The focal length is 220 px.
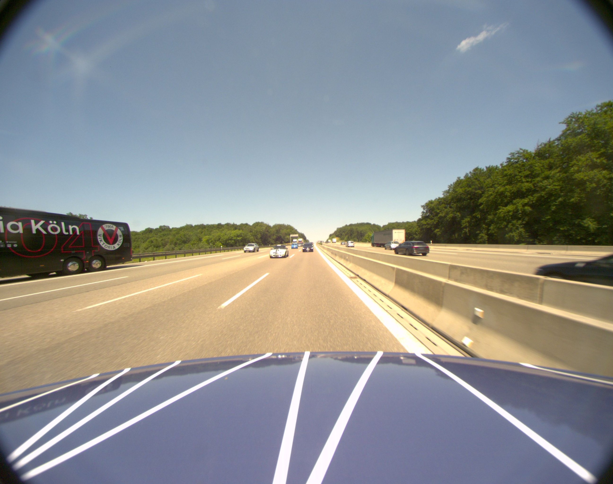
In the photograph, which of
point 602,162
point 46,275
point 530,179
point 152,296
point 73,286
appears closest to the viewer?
point 152,296

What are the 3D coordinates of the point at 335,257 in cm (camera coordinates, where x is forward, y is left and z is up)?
(1932, -247, -113)

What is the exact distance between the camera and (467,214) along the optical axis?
61.3 m

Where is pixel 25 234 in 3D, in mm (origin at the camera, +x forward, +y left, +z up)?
(10651, 13976, 509)

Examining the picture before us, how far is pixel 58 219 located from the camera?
1209cm

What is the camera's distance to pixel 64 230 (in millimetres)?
12372

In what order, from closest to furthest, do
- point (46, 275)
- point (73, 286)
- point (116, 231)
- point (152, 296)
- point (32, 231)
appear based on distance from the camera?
point (152, 296) < point (73, 286) < point (32, 231) < point (46, 275) < point (116, 231)

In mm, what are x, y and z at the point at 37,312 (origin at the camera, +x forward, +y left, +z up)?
(5687, 7143, -1808)

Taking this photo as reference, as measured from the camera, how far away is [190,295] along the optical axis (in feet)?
23.9

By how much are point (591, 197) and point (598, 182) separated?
10.7 feet

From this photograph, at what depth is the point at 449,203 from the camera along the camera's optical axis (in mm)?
71708

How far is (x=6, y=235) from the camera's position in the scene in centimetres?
1011

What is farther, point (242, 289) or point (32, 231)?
point (32, 231)

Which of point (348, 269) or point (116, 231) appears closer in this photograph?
point (348, 269)

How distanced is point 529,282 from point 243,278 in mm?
11687

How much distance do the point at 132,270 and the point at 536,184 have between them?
62.0 m

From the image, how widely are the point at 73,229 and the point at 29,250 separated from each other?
4.88 meters

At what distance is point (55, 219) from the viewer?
1195cm

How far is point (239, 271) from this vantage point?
13.1m

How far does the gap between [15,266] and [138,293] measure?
8.15 m

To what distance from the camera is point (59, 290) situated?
8.68 meters

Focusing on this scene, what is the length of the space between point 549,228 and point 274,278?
49943mm

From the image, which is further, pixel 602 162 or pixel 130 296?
pixel 602 162
